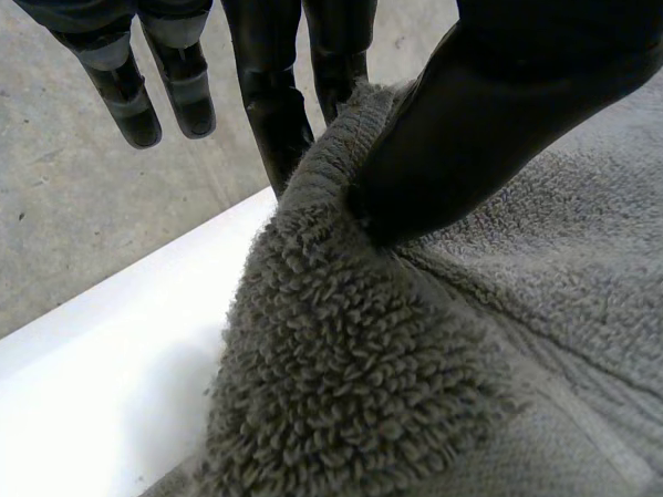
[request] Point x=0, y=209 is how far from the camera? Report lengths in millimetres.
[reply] 431
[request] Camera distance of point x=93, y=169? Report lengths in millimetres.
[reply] 480
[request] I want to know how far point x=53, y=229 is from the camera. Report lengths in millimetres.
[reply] 460
